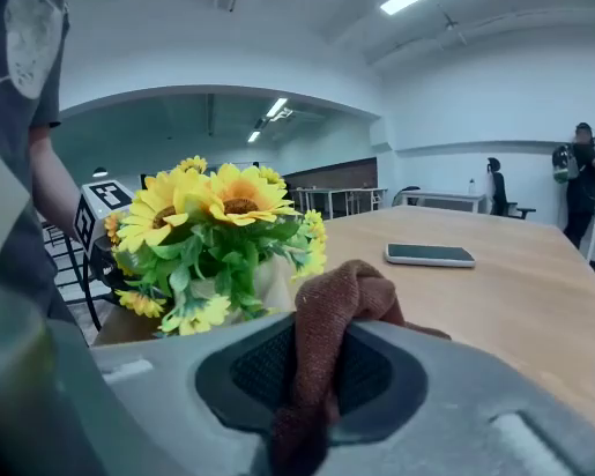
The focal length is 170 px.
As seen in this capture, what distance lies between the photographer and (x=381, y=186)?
10.585 feet

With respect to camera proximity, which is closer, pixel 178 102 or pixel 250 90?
pixel 250 90

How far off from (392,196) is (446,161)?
1206 mm

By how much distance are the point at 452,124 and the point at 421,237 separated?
2.915 m

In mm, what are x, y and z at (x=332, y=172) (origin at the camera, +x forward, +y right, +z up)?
(4558, 946, 1816)

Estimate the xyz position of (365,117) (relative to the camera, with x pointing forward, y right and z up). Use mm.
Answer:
(2654, 1234, 2254)

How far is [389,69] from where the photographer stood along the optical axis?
2.144 metres

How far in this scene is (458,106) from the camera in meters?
1.515

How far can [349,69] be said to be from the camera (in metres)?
2.053

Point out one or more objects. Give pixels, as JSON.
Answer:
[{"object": "bunched brown cloth", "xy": [336, 310]}]

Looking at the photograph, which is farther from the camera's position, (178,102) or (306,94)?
(178,102)

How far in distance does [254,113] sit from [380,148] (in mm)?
4158

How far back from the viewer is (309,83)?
1908 millimetres

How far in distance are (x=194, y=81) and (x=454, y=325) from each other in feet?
8.521

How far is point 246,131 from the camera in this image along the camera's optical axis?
581.7 cm

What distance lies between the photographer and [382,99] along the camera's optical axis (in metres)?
2.468

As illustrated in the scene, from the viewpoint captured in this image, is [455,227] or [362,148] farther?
[362,148]

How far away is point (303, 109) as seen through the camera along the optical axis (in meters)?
3.768
